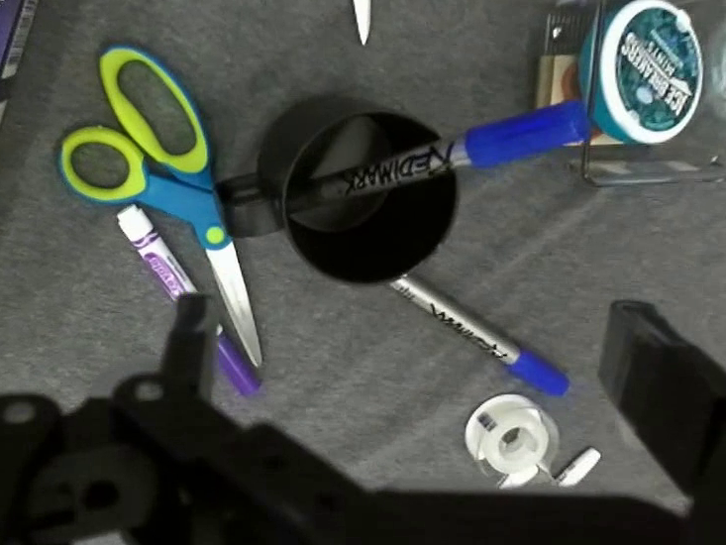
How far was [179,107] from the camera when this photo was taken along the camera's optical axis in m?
0.394

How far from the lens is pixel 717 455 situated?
101 millimetres

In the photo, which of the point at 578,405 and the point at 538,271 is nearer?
the point at 538,271

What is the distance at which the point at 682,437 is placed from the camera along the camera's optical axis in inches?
5.51

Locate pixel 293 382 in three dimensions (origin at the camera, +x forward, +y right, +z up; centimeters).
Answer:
(46.6, -4.5, -7.1)

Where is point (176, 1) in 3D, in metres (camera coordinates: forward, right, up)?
(0.378, -0.100, 0.146)

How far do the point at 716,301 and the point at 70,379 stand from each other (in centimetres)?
43.6

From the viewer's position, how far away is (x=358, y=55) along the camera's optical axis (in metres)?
0.413

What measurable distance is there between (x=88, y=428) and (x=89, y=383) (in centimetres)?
34.5

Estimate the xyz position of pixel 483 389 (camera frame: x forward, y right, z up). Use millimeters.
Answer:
(505, 80, -79)

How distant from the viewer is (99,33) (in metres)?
0.372

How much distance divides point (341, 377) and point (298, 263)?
0.084m

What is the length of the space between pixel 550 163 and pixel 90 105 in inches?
10.96

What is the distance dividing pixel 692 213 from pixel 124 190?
1.206ft

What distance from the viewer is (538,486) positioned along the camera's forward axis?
20.65 inches

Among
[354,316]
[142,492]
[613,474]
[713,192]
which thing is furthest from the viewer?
[613,474]

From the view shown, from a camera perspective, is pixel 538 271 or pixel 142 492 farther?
pixel 538 271

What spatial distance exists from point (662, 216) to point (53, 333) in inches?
15.54

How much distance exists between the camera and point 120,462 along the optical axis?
109 mm

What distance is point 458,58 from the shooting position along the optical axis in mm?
430

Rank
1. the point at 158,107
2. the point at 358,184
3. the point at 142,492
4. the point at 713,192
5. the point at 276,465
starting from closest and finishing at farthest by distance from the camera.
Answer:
the point at 276,465 → the point at 142,492 → the point at 358,184 → the point at 158,107 → the point at 713,192

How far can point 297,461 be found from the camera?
0.306ft

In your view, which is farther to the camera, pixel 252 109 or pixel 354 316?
pixel 354 316
